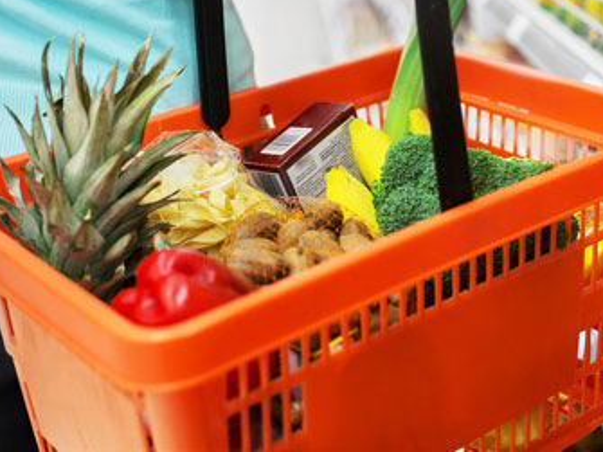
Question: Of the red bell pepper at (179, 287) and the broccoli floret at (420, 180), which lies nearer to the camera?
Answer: the red bell pepper

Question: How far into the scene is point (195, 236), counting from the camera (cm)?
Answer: 112.1 cm

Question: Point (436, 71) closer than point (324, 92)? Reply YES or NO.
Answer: YES

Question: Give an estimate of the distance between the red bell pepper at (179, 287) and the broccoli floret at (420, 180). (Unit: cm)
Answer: 25.3 cm

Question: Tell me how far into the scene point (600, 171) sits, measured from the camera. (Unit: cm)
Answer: 103.5 cm

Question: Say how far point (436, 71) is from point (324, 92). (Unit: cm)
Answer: 34.1 cm

